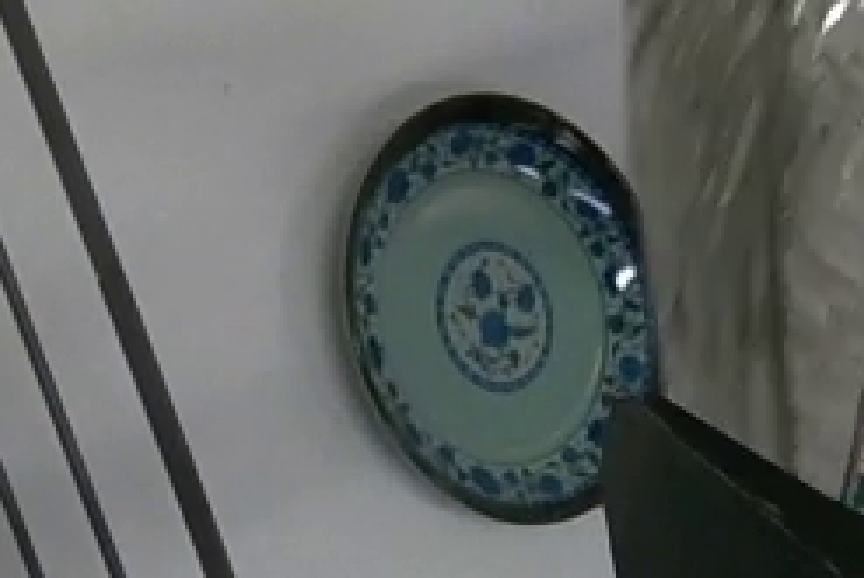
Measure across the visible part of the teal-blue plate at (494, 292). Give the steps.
Physical size ≈ 14.8 cm
Opposite edges: (462, 96), (529, 518)
Size in pixels = √((529 − 462)² + (518 − 96)²) = 427 px
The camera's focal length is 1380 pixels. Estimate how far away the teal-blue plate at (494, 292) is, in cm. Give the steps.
Depth = focal length × physical size ÷ size in pixels = 1380 × 14.8 ÷ 427 = 47.8 cm
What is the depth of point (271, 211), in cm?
44.6
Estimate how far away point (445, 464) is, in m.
0.455
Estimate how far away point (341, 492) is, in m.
0.440
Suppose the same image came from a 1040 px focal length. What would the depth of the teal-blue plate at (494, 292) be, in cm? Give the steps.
Depth = focal length × physical size ÷ size in pixels = 1040 × 14.8 ÷ 427 = 36.0 cm
